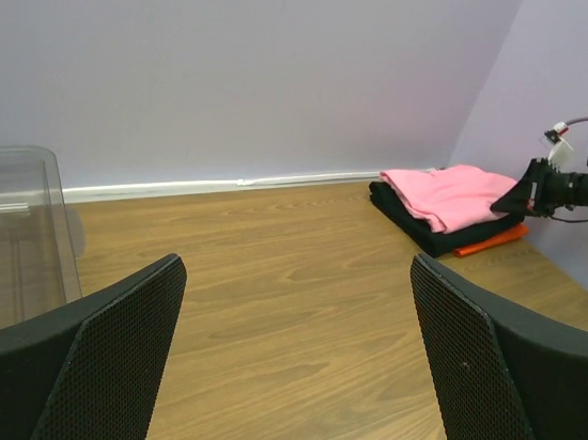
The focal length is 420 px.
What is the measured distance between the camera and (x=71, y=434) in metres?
0.08

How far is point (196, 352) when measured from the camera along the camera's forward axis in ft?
1.64

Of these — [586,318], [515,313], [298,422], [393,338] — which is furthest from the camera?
[586,318]

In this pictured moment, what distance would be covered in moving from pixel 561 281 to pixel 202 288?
2.179 feet

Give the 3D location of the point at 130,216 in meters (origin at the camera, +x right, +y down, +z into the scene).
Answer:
(-0.257, -0.006, 0.671)

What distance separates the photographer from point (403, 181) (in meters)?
0.83

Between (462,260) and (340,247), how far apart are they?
238 mm

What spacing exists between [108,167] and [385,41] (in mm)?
545

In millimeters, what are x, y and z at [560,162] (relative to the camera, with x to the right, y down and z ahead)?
(483, -104, 729)

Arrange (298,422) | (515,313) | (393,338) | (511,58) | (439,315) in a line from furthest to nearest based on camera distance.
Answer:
(511,58) → (393,338) → (298,422) → (439,315) → (515,313)

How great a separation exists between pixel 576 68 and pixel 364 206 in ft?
1.60

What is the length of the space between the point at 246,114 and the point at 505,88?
0.59 meters

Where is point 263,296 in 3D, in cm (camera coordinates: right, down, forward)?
(-4.2, 10.7, 59.3)

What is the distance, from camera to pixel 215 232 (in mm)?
681

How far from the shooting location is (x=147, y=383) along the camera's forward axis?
11.9 cm

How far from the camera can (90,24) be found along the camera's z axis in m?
0.57

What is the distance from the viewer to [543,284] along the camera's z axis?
0.75 m

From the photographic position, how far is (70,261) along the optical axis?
0.47 m

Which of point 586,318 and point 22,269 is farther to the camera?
point 586,318

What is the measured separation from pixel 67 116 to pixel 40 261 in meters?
0.22

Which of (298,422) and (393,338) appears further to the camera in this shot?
(393,338)

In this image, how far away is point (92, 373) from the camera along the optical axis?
0.09 meters

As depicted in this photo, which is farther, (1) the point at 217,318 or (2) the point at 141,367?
(1) the point at 217,318
